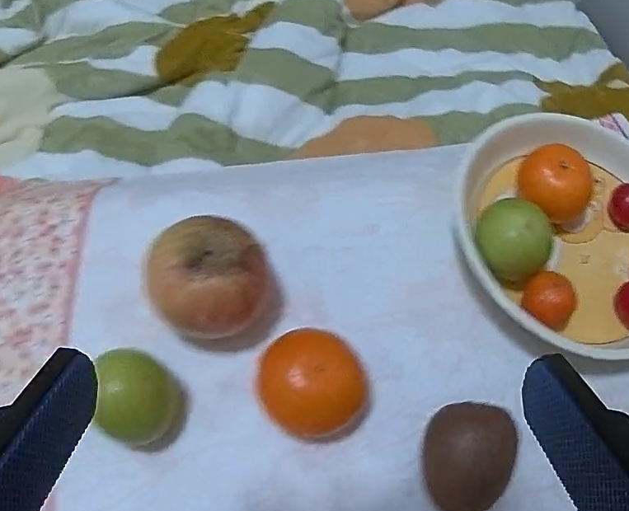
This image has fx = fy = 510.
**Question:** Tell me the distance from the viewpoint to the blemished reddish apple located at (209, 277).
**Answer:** 26.0 cm

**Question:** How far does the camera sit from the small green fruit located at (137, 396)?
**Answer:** 24.3 cm

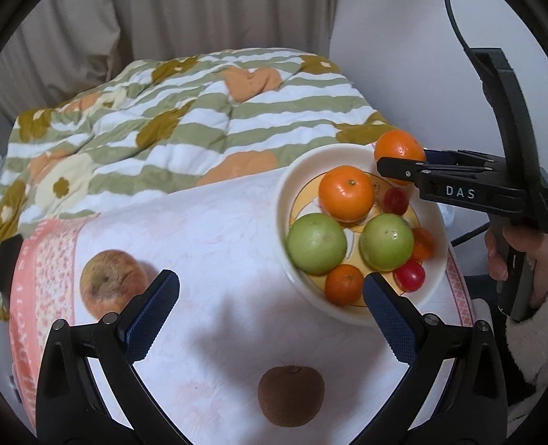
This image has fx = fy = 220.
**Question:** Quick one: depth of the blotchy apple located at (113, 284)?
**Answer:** 13.3 cm

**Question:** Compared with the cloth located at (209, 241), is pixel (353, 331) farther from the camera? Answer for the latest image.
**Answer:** no

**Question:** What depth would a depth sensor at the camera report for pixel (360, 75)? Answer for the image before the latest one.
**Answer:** 71.6 cm

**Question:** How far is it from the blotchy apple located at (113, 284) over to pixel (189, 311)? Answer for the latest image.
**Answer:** 7.6 cm

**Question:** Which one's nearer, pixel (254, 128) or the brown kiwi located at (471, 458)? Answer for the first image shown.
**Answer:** the brown kiwi located at (471, 458)

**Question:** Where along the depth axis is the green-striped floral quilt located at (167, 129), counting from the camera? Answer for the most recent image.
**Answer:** 50.5 cm

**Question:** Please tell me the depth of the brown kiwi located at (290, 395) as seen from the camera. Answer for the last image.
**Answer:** 12.3 cm

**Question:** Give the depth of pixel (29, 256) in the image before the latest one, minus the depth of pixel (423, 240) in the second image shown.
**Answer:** 14.8 cm

